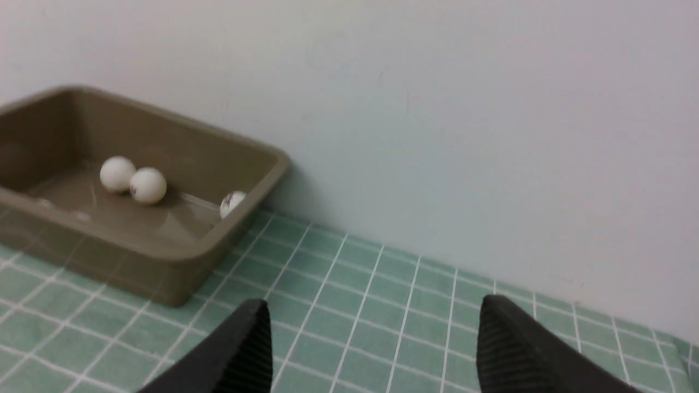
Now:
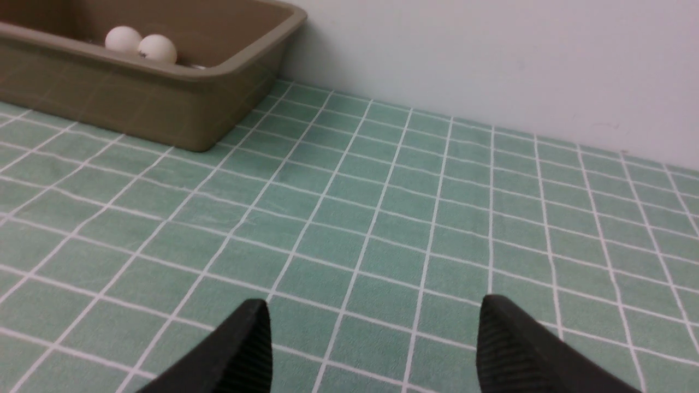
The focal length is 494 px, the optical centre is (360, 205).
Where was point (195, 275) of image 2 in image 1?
out of view
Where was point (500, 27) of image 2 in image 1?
[464, 190]
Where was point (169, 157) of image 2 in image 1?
[145, 314]
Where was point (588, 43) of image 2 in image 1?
[543, 211]
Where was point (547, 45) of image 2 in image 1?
[506, 208]
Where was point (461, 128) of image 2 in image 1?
[426, 272]
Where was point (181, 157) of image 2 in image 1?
[156, 314]
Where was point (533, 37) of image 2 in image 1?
[494, 201]
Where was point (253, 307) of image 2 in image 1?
on the gripper
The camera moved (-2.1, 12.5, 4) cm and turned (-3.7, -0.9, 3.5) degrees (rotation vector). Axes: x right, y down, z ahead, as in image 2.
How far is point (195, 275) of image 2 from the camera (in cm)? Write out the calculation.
Match in image 1: out of view, so can't triangulate
Estimated depth ≈ 32.8 cm
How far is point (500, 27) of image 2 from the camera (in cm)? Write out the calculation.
Match in image 1: (464, 190)
Lens distortion: small
With the camera's turn undone = (464, 190) rotated by (3.7, 0.9, -3.5) degrees = (471, 151)
Shift in y = 151 − 27 = 124 px
Pixels from centre = 151 − 205 = -54 px
Depth = (focal length × move down − pixels from centre × move ahead) ÷ shift = (494 × 12.5 − (-54) × 4) ÷ 124 = (6175 − (-216)) ÷ 124 = 6391 ÷ 124 = 51.5 cm
